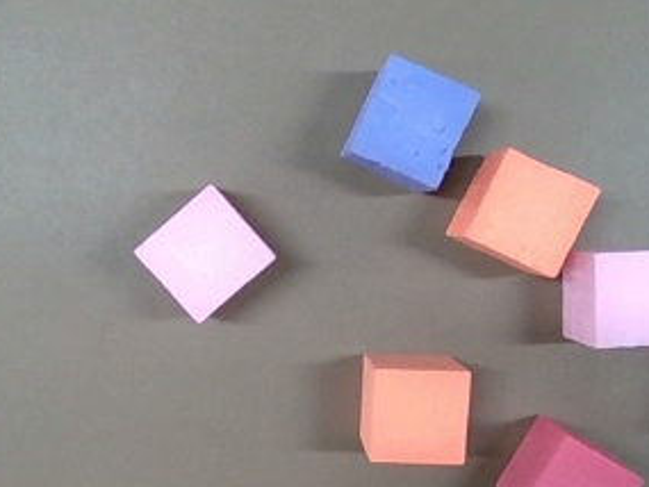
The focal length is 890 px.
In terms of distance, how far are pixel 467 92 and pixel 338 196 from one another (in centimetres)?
11.0

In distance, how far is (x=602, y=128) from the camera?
2.015ft

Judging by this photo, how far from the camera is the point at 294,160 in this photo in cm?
60.1

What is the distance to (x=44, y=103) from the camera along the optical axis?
588mm

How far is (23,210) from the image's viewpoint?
0.588m

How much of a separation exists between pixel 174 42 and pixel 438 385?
0.280m

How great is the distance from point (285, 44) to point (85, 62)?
13.1 cm

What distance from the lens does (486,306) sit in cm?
61.2

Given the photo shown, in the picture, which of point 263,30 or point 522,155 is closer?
point 522,155

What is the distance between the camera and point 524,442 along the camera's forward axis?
607 mm

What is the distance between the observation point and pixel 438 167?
54.7 centimetres

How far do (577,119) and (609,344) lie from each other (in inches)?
6.09

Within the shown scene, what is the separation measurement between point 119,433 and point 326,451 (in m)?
0.145

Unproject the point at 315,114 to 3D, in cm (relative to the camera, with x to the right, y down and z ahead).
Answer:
(-0.7, -8.3, 60.1)

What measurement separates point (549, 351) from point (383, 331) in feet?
0.382

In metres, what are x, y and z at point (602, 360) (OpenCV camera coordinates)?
(0.192, 0.082, 0.619)

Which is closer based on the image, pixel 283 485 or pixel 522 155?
pixel 522 155

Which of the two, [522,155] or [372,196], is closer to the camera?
[522,155]

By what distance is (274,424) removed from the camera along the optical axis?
0.603m

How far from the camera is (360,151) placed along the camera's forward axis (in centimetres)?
54.3

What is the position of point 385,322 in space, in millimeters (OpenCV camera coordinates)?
(41, 55, 607)
